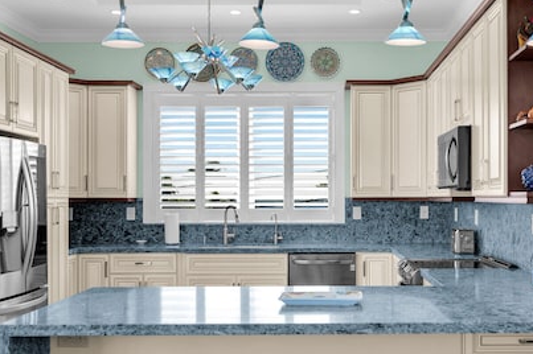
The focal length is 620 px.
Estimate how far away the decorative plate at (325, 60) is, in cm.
570.7
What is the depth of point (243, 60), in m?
5.613
